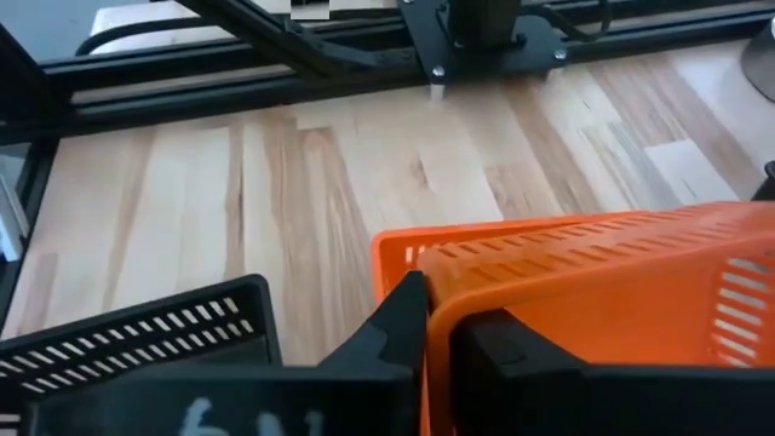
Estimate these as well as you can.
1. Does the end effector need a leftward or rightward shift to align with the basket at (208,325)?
Relative to the gripper, the basket at (208,325) is on the left.
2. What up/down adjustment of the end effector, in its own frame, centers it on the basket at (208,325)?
The up/down move of the end effector in its own frame that lines it up with the basket at (208,325) is 7.5 cm down.
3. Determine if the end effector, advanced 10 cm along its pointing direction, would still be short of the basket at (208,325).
No
